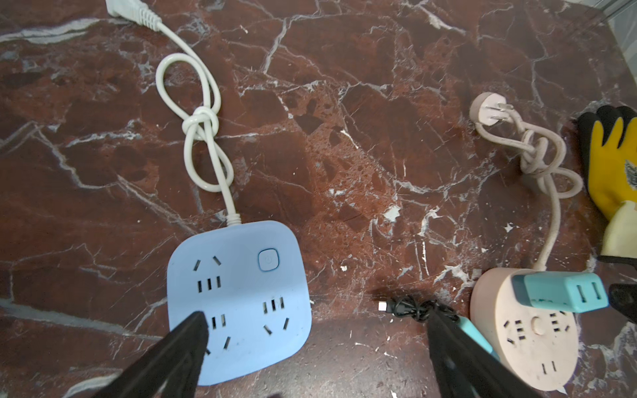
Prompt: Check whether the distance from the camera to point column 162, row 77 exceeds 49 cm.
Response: no

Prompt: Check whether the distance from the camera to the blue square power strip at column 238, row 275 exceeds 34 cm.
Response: no

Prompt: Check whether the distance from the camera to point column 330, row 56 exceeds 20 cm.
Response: yes

